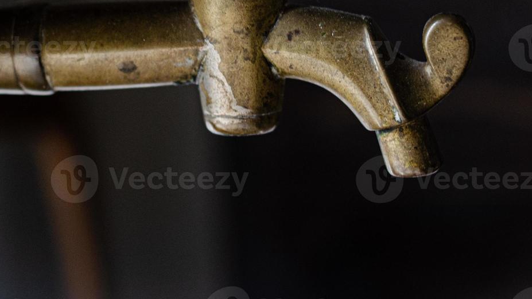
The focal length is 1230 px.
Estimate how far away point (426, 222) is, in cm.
44.6
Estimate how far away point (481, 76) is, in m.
0.423
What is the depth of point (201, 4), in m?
0.307
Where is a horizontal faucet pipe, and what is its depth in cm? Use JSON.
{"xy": [221, 53], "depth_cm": 30.5}
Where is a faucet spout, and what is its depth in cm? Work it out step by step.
Position in the image: (376, 76)
Edge pixels: (276, 23), (434, 104)
Size in the image = √((434 - 276)² + (104 - 23)²) = 178 px
Real size ≈ 4.2 cm
Depth = focal length · real size / size in the image = 1230 · 4.2 / 178 = 29.0 cm
